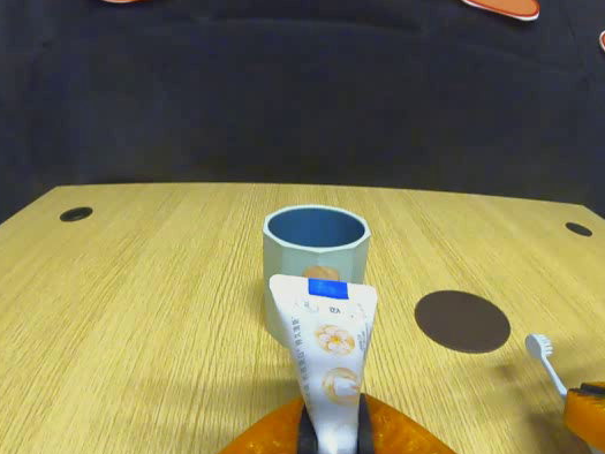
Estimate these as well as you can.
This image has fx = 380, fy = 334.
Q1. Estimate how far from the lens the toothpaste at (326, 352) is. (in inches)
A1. Roughly 5.4 inches.

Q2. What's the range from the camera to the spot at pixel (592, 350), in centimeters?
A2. Roughly 27.7 centimeters.

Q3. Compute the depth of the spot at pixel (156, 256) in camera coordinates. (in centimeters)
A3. Roughly 44.1 centimeters.

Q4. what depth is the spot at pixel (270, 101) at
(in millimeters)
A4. Roughly 591 millimeters.

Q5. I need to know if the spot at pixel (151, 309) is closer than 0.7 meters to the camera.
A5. Yes.

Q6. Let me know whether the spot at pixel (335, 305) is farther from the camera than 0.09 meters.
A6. Yes.

